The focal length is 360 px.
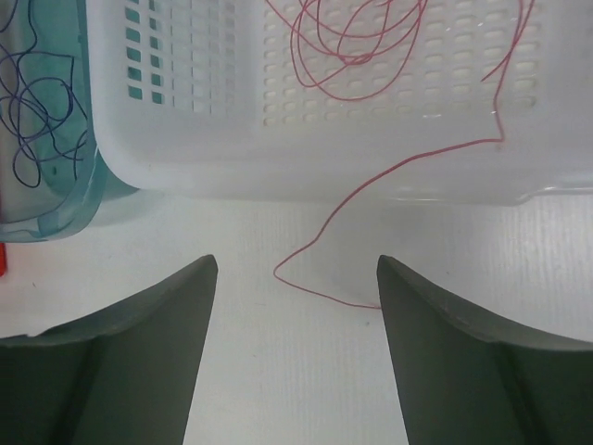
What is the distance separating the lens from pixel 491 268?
0.217 meters

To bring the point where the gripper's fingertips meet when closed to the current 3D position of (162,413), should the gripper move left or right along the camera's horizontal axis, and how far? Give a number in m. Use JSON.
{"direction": "left", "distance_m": 0.033}

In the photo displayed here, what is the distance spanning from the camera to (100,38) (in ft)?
0.633

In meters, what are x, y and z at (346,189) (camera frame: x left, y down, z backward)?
(-0.020, -0.015, -0.147)

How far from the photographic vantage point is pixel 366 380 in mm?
254

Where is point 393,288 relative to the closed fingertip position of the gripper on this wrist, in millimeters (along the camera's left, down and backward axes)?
(-35, 4, 22)

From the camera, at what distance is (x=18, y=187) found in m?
0.413

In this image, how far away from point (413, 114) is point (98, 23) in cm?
18.8

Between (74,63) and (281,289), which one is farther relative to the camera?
(74,63)

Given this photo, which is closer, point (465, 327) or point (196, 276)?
point (465, 327)

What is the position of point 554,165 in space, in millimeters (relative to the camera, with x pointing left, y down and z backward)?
(-85, -20, -118)

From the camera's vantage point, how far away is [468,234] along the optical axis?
22.1 cm

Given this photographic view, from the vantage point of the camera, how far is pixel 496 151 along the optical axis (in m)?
0.126

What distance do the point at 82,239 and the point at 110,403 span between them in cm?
35.7

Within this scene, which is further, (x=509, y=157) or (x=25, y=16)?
(x=25, y=16)

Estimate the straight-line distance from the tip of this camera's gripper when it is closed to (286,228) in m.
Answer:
0.125

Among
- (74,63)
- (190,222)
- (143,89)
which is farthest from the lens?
(74,63)

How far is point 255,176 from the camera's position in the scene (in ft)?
0.534

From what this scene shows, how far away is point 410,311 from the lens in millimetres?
108

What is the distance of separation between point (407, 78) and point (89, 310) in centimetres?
36.8

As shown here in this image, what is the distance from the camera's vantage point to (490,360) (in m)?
0.063

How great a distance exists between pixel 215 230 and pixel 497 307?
0.212m

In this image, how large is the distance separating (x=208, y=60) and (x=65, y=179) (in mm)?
234

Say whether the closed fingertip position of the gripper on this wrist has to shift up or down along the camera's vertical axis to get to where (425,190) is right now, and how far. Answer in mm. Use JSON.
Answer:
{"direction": "up", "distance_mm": 31}

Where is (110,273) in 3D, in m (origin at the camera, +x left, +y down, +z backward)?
(0.186, 0.045, -0.357)

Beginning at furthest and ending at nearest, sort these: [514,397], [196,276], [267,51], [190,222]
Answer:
1. [190,222]
2. [267,51]
3. [196,276]
4. [514,397]

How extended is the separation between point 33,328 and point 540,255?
19.83 inches
